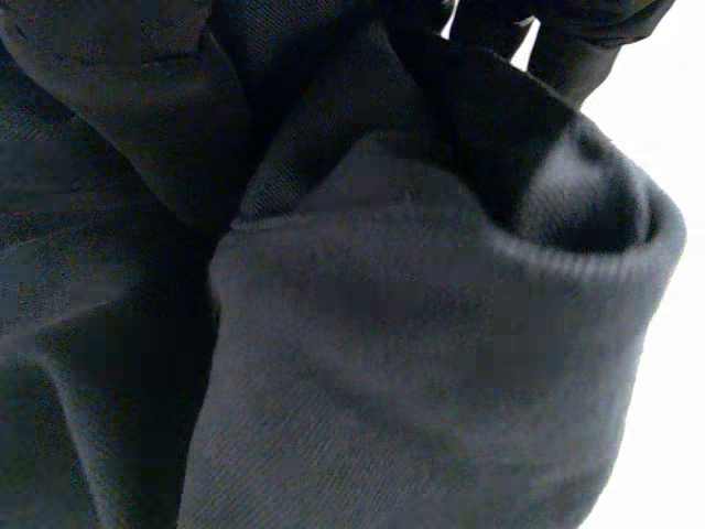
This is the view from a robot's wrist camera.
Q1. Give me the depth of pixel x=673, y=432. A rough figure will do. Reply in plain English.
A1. From the lens, pixel x=673, y=432 is about 54 cm away.

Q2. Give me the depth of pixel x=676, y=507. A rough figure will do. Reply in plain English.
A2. From the lens, pixel x=676, y=507 is about 51 cm away.

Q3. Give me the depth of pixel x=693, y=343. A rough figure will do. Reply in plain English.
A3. From the lens, pixel x=693, y=343 is about 59 cm away.

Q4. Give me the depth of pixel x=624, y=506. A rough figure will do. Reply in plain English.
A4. From the lens, pixel x=624, y=506 is about 50 cm away.

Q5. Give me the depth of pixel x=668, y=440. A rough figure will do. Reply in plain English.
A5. From the lens, pixel x=668, y=440 is about 53 cm away.

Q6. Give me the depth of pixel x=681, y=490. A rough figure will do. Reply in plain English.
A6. From the lens, pixel x=681, y=490 is about 51 cm away.

